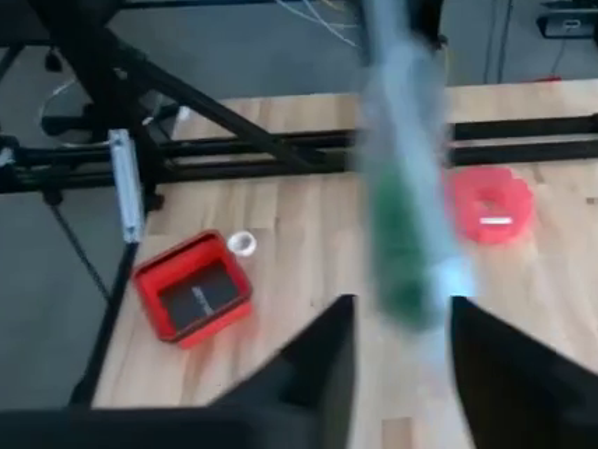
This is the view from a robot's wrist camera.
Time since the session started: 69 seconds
<question>Distance of the spot at pixel 597,39 from camera < 200 inches? (Y/N)</question>
<answer>Y.</answer>
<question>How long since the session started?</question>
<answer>The session started 69 seconds ago.</answer>
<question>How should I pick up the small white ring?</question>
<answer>Pinch it gently by its outer edges with the fingertips.</answer>
<question>Given the spot at pixel 14,34 and the point @ 400,249, return the one farther from the camera. Tell me briefly.</question>
<answer>Probably the spot at pixel 14,34.</answer>
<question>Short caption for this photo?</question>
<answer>Gripper above a wooden workbench</answer>
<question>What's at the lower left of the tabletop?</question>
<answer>A red open-topped bin</answer>
